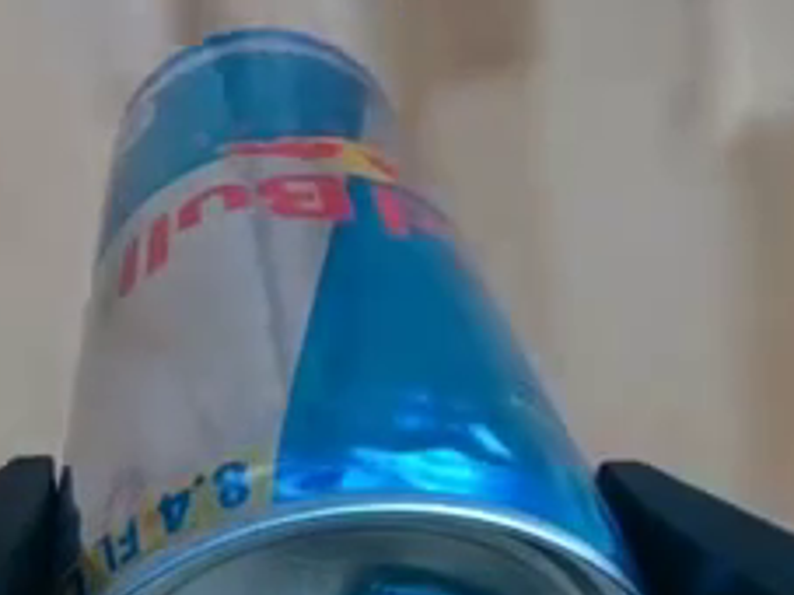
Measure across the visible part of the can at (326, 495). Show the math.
Actual size ≈ 4.3 cm
Edge pixels: (69, 465), (614, 530)
Apparent size = √((614 − 69)² + (530 − 465)²) = 549 px
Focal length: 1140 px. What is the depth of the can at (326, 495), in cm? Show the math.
Depth = focal length × actual size ÷ apparent size = 1140 × 4.3 ÷ 549 = 8.9 cm
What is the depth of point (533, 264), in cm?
28.6
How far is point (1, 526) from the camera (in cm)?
8.5
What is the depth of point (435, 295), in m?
0.097
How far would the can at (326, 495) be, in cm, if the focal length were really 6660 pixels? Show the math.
Depth = focal length × actual size ÷ apparent size = 6660 × 4.3 ÷ 549 = 52.2 cm
